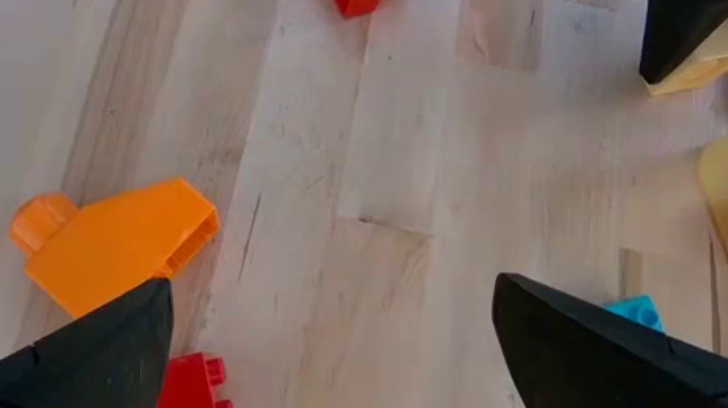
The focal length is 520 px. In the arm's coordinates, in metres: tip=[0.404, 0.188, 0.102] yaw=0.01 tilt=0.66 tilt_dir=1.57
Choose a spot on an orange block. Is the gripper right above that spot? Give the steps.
Orange block: at (118, 244)
Spot straight below the gripper: (319, 341)
Error right in the picture ≈ -0.075 m
Error up in the picture ≈ 0.031 m
Picture right, in the arm's axes = (cos(yaw), sin(yaw)) = (cos(0.01), sin(0.01)) = (1.000, 0.010)
Picture up, in the arm's axes = (-sin(yaw), cos(yaw)) = (-0.010, 1.000)
Move = error right × picture right + error up × picture up = -0.075 × (1.000, 0.010) + 0.031 × (-0.010, 1.000) = (-0.075, 0.030) m
Goal = tip + move = (0.404, 0.188) + (-0.075, 0.030) = (0.329, 0.218) m
Distance to move = √((-0.075)² + 0.030²) = 0.081 m
Lined up (within 0.02 m)? 0.081 ≥ 0.02, so no
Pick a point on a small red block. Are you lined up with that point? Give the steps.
Small red block: at (189, 407)
Spot straight below the gripper: (319, 341)
Error right in the picture ≈ -0.046 m
Error up in the picture ≈ -0.026 m
Picture right, in the arm's axes = (cos(yaw), sin(yaw)) = (cos(0.01), sin(0.01)) = (1.000, 0.010)
Picture up, in the arm's axes = (-sin(yaw), cos(yaw)) = (-0.010, 1.000)
Move = error right × picture right + error up × picture up = -0.046 × (1.000, 0.010) + (-0.026) × (-0.010, 1.000) = (-0.046, -0.026) m
Goal = tip + move = (0.404, 0.188) + (-0.046, -0.026) = (0.358, 0.162) m
Distance to move = √((-0.046)² + (-0.026)²) = 0.053 m
Lined up (within 0.02 m)? 0.053 ≥ 0.02, so no
